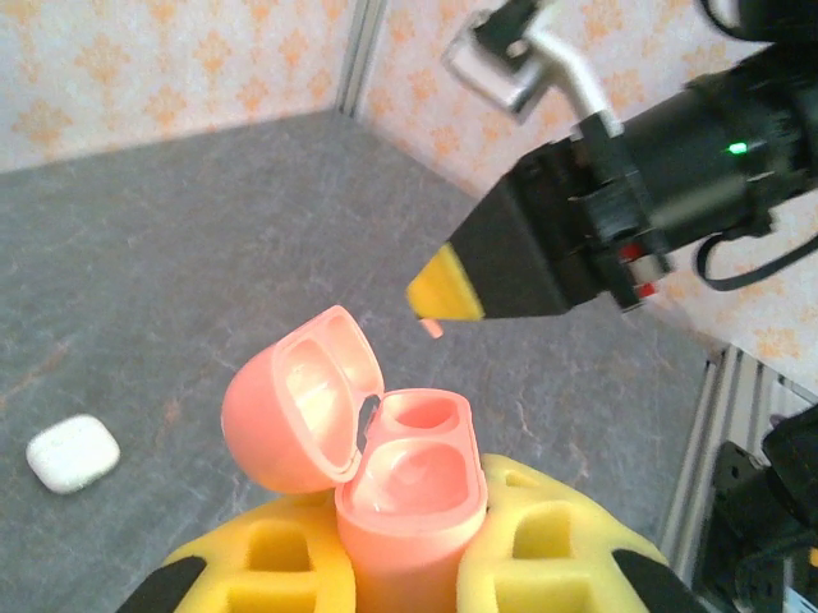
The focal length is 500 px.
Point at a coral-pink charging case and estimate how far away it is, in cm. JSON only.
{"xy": [409, 492], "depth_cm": 7.4}
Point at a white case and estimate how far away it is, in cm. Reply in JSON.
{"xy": [73, 452], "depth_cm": 31.9}
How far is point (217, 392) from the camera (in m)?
0.404
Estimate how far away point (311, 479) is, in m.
0.064
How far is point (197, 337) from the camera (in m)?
0.437
